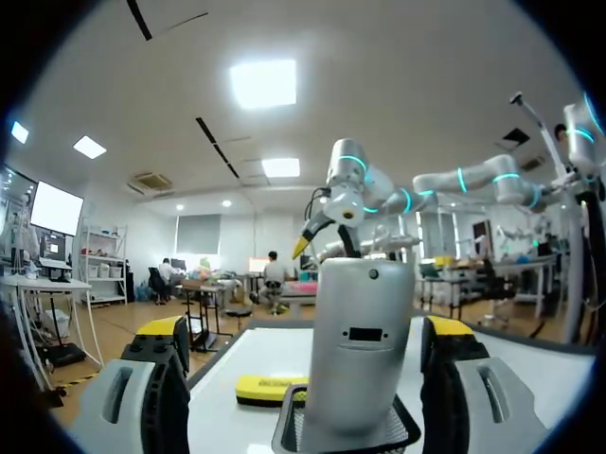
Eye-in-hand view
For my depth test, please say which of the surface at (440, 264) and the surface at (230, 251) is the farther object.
surface at (230, 251)
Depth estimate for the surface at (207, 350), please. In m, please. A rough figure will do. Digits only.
1.8
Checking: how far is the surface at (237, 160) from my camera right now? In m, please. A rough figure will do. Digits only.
3.0
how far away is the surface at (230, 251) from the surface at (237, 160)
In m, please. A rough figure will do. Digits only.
2.5
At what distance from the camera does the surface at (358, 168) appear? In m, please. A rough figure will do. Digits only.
0.5
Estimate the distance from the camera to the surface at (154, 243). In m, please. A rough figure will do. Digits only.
4.2
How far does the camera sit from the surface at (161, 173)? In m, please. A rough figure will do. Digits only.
2.9
